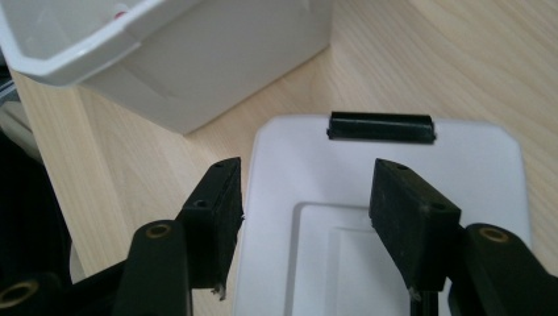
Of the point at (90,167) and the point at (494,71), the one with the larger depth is the point at (90,167).
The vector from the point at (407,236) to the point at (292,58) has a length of seven inches.
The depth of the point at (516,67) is nine inches.
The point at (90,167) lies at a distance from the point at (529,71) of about fifteen inches.
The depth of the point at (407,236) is three inches.
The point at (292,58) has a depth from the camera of nine inches.
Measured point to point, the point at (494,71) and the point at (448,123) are three inches apart.
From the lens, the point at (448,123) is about seven inches away.
